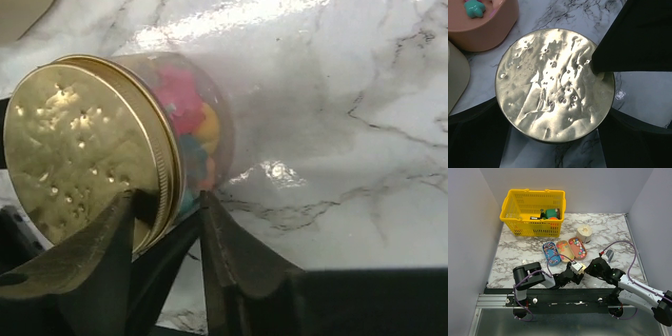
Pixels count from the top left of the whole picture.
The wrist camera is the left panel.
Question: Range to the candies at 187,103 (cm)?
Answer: 17.2 cm

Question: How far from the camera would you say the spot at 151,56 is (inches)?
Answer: 7.5 in

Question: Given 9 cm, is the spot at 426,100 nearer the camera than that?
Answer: No

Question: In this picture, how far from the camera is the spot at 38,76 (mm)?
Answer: 150 mm

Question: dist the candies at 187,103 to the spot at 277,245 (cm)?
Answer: 8.3 cm

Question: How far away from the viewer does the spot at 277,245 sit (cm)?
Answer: 20.6 cm

